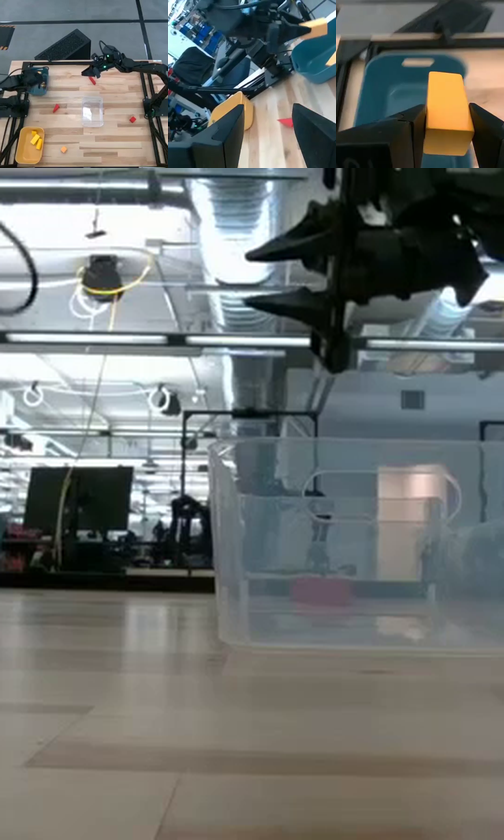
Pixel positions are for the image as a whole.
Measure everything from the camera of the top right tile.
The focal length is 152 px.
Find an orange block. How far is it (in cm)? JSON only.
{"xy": [446, 112], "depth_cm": 9.7}
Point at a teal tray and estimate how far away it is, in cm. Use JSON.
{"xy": [388, 93], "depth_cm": 27.0}
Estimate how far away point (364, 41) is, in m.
0.304
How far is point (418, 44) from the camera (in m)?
0.320
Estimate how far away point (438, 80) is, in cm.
12.3
